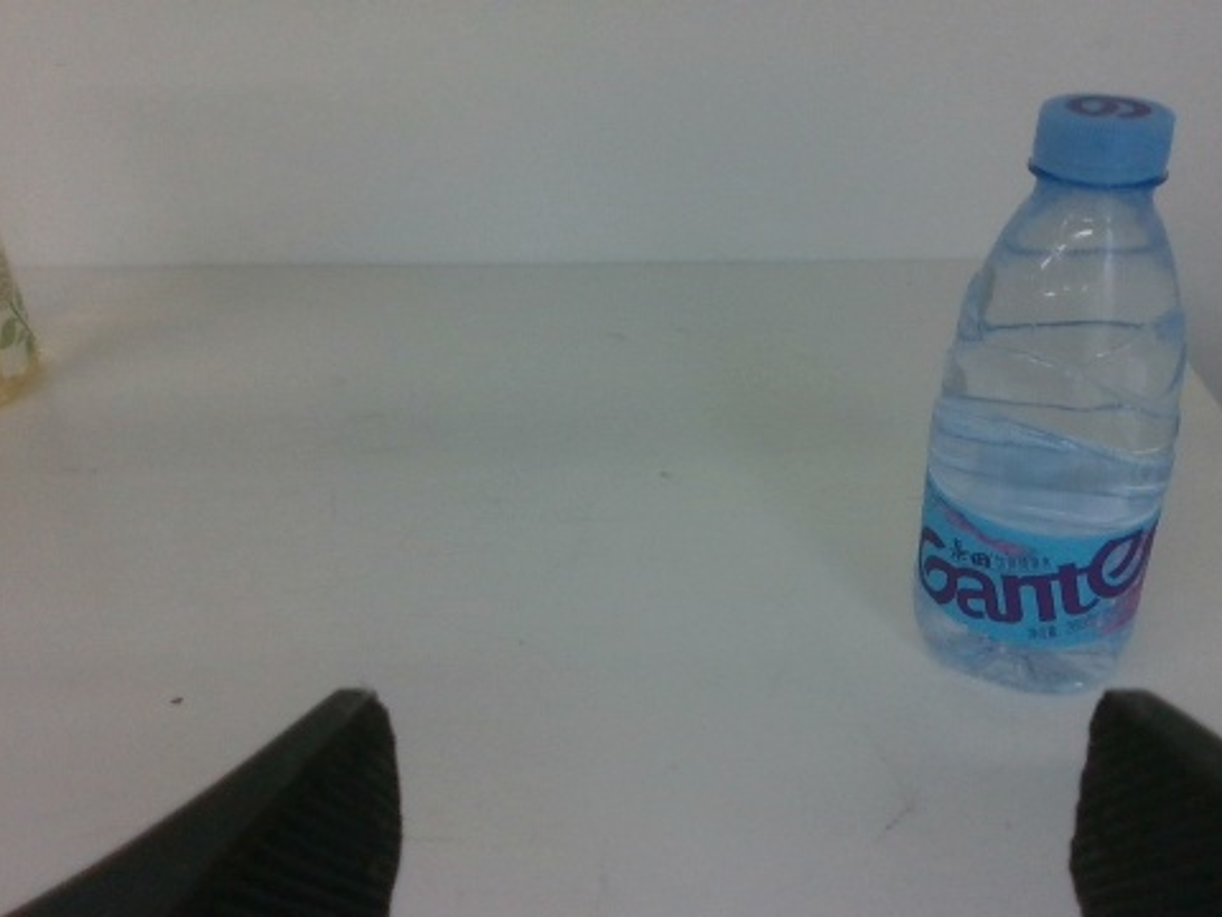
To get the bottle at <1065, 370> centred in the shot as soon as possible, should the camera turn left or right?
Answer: Right
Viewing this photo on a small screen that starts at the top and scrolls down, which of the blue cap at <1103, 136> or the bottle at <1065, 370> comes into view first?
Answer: The blue cap
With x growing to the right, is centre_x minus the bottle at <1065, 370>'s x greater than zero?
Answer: No
